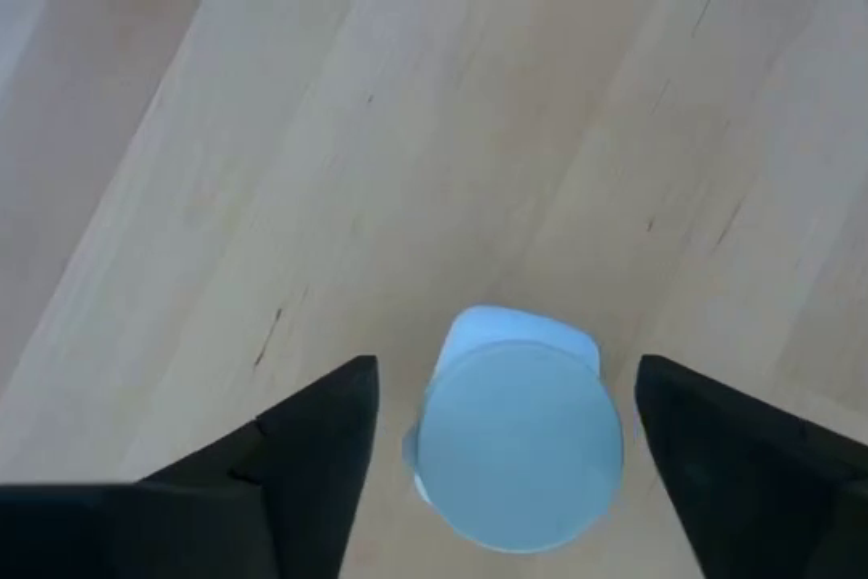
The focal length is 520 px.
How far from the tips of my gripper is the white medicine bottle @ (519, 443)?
0.7 inches

